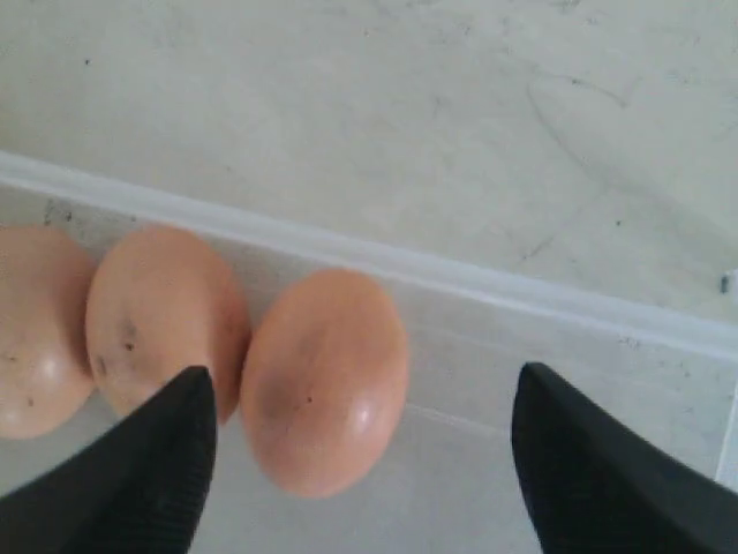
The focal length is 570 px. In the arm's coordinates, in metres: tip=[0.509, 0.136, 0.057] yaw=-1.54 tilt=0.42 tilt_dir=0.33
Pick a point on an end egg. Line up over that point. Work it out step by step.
End egg: at (325, 382)
Where the gripper would land: (368, 396)
Offset right in the picture ~ -0.010 m
Offset up in the picture ~ 0.002 m
Picture right, in the arm's axes = (cos(yaw), sin(yaw)) = (cos(-1.54), sin(-1.54)) = (0.031, -1.000)
Picture up, in the arm's axes = (-sin(yaw), cos(yaw)) = (1.000, 0.031)
Move = offset right * picture right + offset up * picture up = -0.010 * (0.031, -1.000) + 0.002 * (1.000, 0.031) = (0.002, 0.010) m
New position = tip + move = (0.509, 0.136) + (0.002, 0.010) = (0.511, 0.146) m
Distance to move = sqrt(0.002**2 + 0.010**2) = 0.010 m
Lined up before moving (within 0.02 m)? 0.010 < 0.02, so yes
